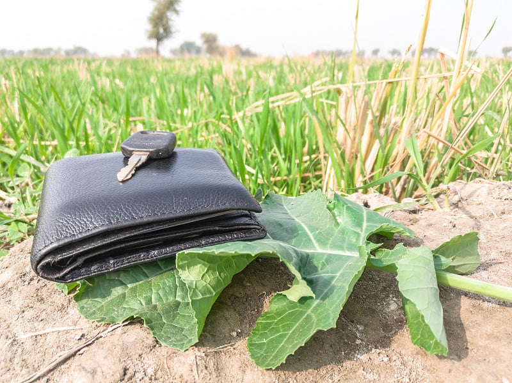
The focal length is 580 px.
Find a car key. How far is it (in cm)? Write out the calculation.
Pixel: (145, 149)
Edges: (117, 173), (172, 132)
Size in the image = √((172 - 117)² + (173 - 132)²) = 69 px
True size ≈ 3.9 cm
Depth = focal length × true size / size in the image = 580 × 3.9 / 69 = 32.8 cm
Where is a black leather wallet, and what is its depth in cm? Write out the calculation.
Pixel: (136, 211)
Edges: (36, 229), (249, 192)
Size in the image = √((249 - 36)² + (229 - 192)²) = 216 px
True size ≈ 10.5 cm
Depth = focal length × true size / size in the image = 580 × 10.5 / 216 = 28.2 cm
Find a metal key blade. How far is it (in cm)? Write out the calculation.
Pixel: (132, 165)
Edges: (118, 180), (144, 152)
Size in the image = √((144 - 118)² + (180 - 152)²) = 38 px
True size ≈ 2.1 cm
Depth = focal length × true size / size in the image = 580 × 2.1 / 38 = 32.1 cm
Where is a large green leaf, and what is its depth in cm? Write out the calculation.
Pixel: (210, 268)
Edges: (82, 314), (410, 235)
Size in the image = √((410 - 82)² + (314 - 235)²) = 337 px
True size ≈ 15.8 cm
Depth = focal length × true size / size in the image = 580 × 15.8 / 337 = 27.2 cm
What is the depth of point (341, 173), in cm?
42.4
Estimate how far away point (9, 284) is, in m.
0.310
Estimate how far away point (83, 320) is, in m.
0.280
